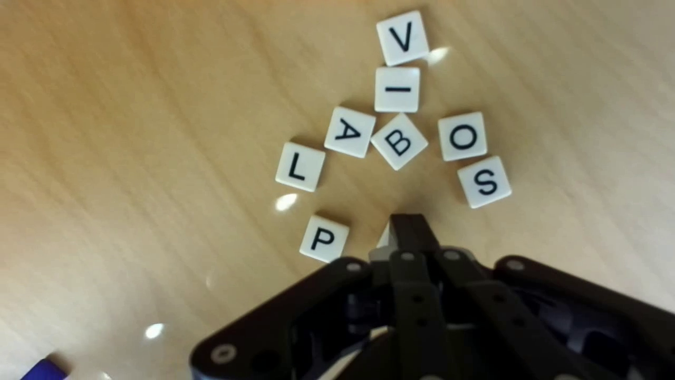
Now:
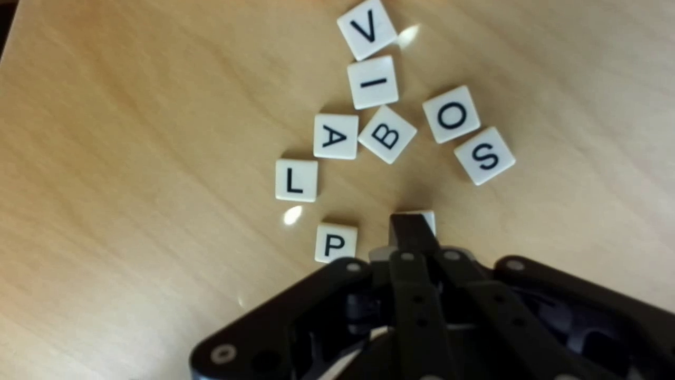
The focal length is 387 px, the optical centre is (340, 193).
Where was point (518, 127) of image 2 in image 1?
[518, 162]
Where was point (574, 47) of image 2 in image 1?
[579, 101]
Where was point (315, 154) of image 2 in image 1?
[325, 145]
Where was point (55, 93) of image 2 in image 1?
[67, 22]
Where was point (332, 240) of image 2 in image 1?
[322, 235]
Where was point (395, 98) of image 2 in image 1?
[415, 109]
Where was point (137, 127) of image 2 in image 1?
[148, 78]
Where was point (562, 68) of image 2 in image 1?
[566, 118]
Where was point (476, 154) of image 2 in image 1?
[478, 178]
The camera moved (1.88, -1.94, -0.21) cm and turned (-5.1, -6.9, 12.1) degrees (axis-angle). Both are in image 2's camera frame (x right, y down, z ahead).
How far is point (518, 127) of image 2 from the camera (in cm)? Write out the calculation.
In image 1: (518, 162)
Lens distortion: small
With the camera's turn undone = (518, 162) rotated by (5.1, 6.9, -12.1) degrees = (566, 79)
Parallax in x = 566 - 518 = 48 px
Pixels from centre = 566 - 340 = 226 px
Depth = (focal length × move right - pixels from centre × move ahead) / parallax = (387 × 1.88 - 226 × (-0.21)) / 48 = (727.56 - (-47.46)) / 48 = 775.02 / 48 = 16.1 cm
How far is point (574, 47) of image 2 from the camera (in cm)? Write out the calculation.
In image 1: (579, 101)
Lens distortion: small
With the camera's turn undone = (579, 101) rotated by (5.1, 6.9, -12.1) degrees = (626, -6)
Parallax in y = -6 - 47 = -53 px
Pixels from centre = -6 - 193 = -199 px
Depth = (focal length × move down - pixels from centre × move ahead) / parallax = (387 × (-1.94) - (-199) × (-0.21)) / (-53) = (-750.78 - 41.79) / (-53) = -792.57 / (-53) = 15.0 cm
